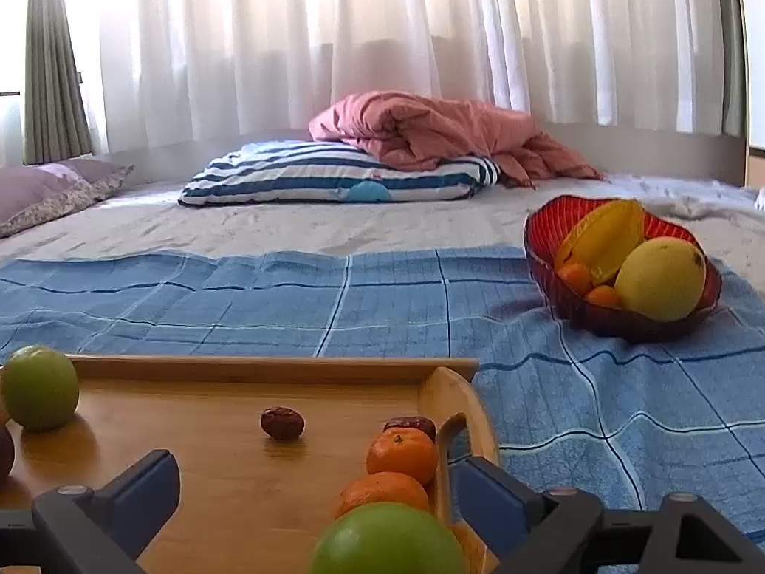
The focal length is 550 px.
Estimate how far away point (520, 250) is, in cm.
64.0
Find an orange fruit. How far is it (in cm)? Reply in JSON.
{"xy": [382, 487], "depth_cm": 22.9}
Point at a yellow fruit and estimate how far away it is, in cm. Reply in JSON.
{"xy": [660, 278], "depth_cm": 41.1}
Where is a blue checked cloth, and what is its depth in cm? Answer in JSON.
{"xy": [742, 414], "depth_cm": 30.2}
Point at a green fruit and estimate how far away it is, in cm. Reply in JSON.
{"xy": [385, 554], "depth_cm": 16.9}
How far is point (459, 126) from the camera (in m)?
1.177
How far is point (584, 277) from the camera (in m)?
0.467
